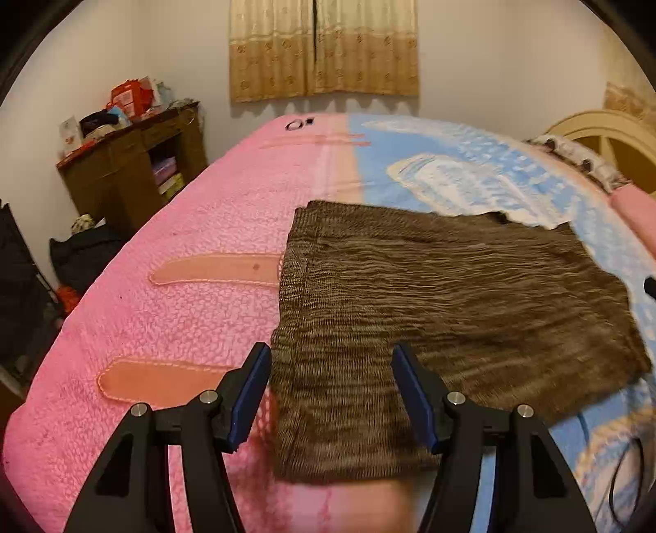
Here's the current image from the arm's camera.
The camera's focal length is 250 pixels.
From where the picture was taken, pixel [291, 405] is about 12.2 cm away.
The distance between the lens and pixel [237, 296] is 19.3 cm.
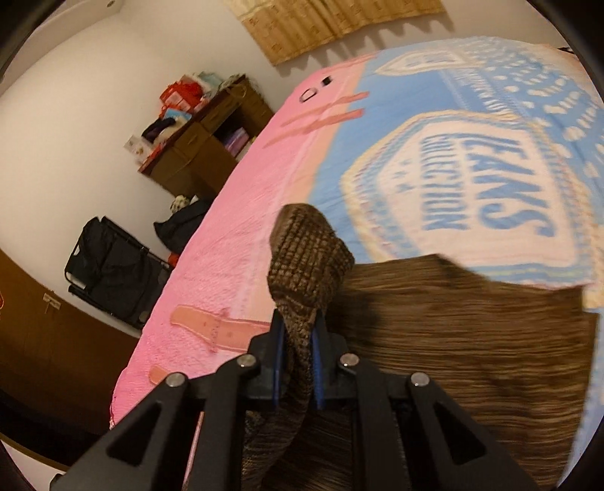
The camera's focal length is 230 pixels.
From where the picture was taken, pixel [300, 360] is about 10.0 cm away.
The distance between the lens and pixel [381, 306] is 17.9 cm.
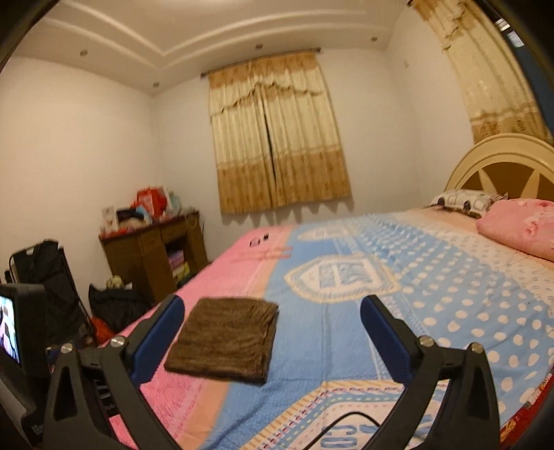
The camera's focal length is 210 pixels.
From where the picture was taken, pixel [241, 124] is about 221.0 cm away.
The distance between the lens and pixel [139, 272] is 156.8 cm.
